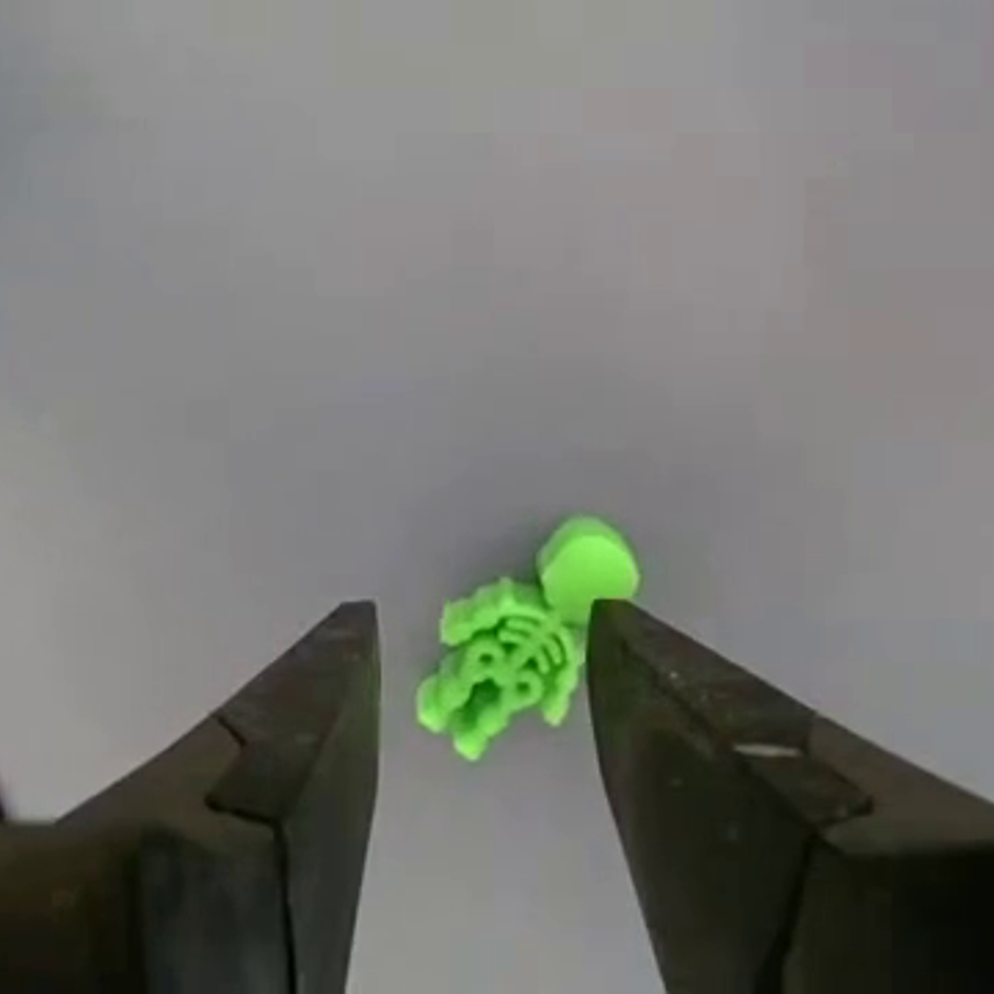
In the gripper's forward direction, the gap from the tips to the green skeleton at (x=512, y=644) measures 0.3 in.
